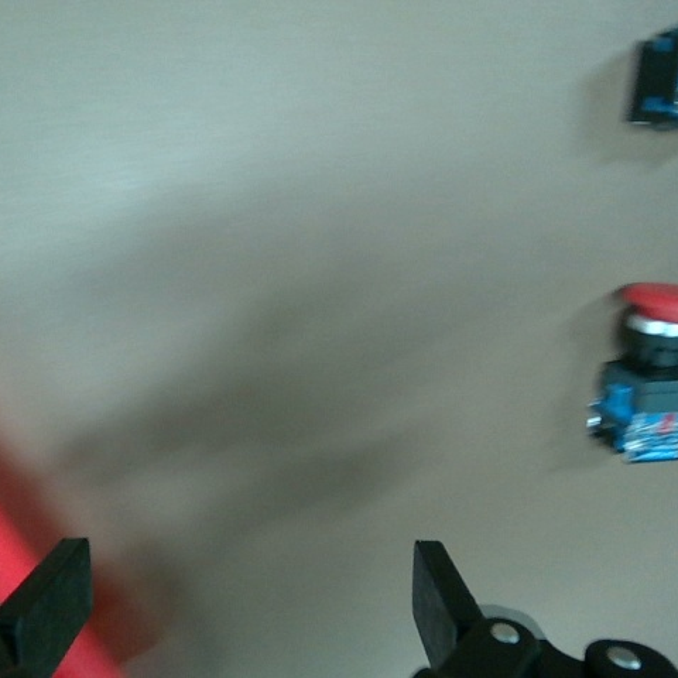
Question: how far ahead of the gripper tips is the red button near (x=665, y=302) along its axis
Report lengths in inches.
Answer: About 3.0 in along the axis.

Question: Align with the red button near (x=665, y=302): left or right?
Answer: Pretty sure it's right.

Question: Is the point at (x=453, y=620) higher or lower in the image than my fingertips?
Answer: The point at (x=453, y=620) is lower in the image.

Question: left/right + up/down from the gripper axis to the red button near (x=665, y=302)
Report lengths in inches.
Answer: Move the gripper 6.8 in to the right and 2.9 in up.

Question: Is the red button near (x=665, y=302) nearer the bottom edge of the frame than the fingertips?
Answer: No.

